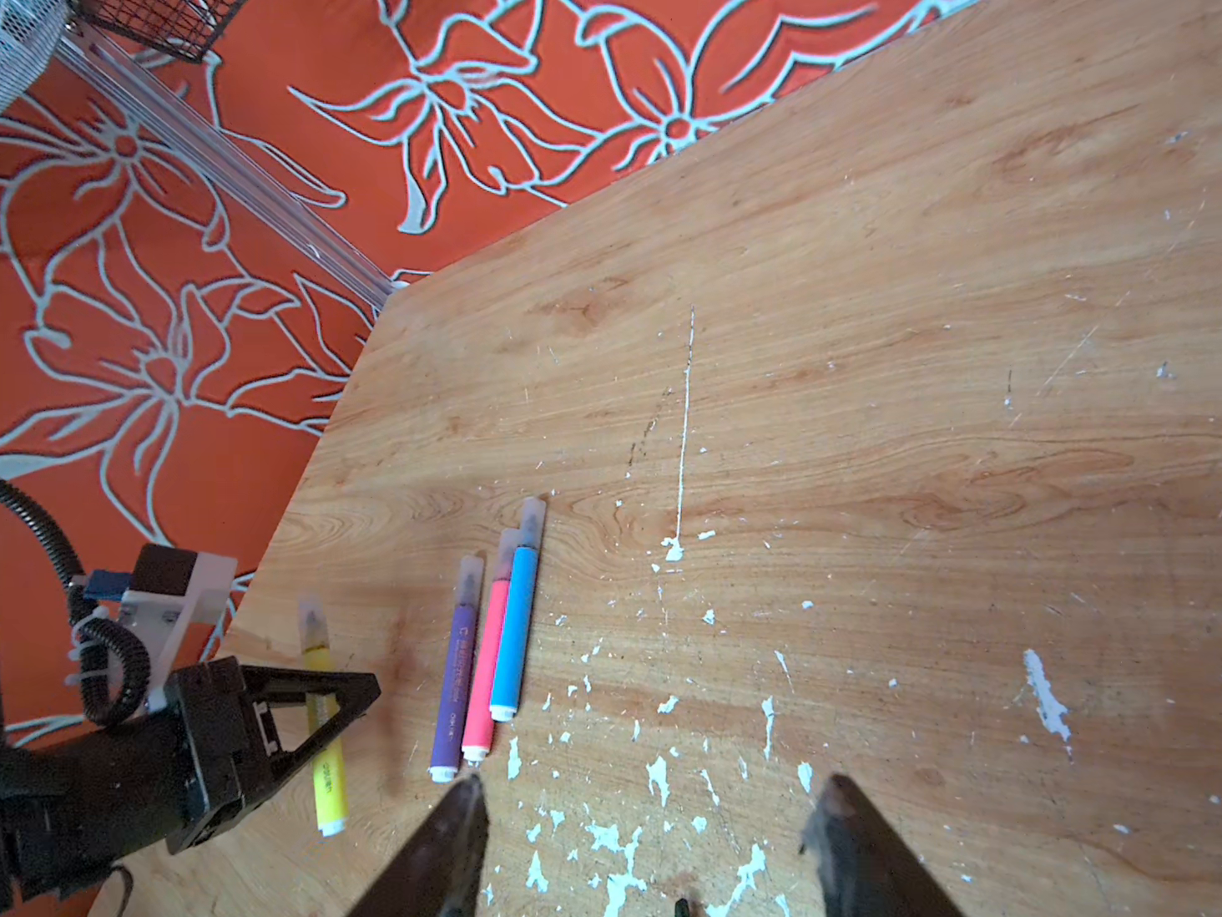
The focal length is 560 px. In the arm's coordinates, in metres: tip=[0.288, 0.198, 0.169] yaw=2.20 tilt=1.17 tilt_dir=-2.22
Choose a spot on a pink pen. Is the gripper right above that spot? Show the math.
Pink pen: at (478, 728)
Spot straight below the gripper: (894, 853)
Offset right in the picture ~ -0.211 m
Offset up in the picture ~ 0.064 m
Picture right, in the arm's axes = (cos(yaw), sin(yaw)) = (cos(2.20), sin(2.20)) = (-0.589, 0.808)
Picture up, in the arm's axes = (-sin(yaw), cos(yaw)) = (-0.808, -0.589)
Move = offset right * picture right + offset up * picture up = -0.211 * (-0.589, 0.808) + 0.064 * (-0.808, -0.589) = (0.073, -0.208) m
Target = tip + move = (0.288, 0.198) + (0.073, -0.208) = (0.361, -0.010) m
Length of the move = sqrt(0.073**2 + (-0.208)**2) = 0.220 m
Lined up (within 0.02 m)? 0.220 >= 0.02, so no
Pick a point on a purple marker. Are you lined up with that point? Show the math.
Purple marker: at (467, 596)
Spot straight below the gripper: (894, 853)
Offset right in the picture ~ -0.243 m
Offset up in the picture ~ 0.150 m
Picture right, in the arm's axes = (cos(yaw), sin(yaw)) = (cos(2.20), sin(2.20)) = (-0.589, 0.808)
Picture up, in the arm's axes = (-sin(yaw), cos(yaw)) = (-0.808, -0.589)
Move = offset right * picture right + offset up * picture up = -0.243 * (-0.589, 0.808) + 0.150 * (-0.808, -0.589) = (0.022, -0.285) m
Target = tip + move = (0.288, 0.198) + (0.022, -0.285) = (0.310, -0.087) m
Length of the move = sqrt(0.022**2 + (-0.285)**2) = 0.286 m
Lined up (within 0.02 m)? 0.286 >= 0.02, so no
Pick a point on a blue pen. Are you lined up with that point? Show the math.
Blue pen: at (522, 579)
Spot straight below the gripper: (894, 853)
Offset right in the picture ~ -0.190 m
Offset up in the picture ~ 0.147 m
Picture right, in the arm's axes = (cos(yaw), sin(yaw)) = (cos(2.20), sin(2.20)) = (-0.589, 0.808)
Picture up, in the arm's axes = (-sin(yaw), cos(yaw)) = (-0.808, -0.589)
Move = offset right * picture right + offset up * picture up = -0.190 * (-0.589, 0.808) + 0.147 * (-0.808, -0.589) = (-0.007, -0.240) m
Target = tip + move = (0.288, 0.198) + (-0.007, -0.240) = (0.281, -0.042) m
Length of the move = sqrt((-0.007)**2 + (-0.240)**2) = 0.240 m
Lined up (within 0.02 m)? 0.240 >= 0.02, so no
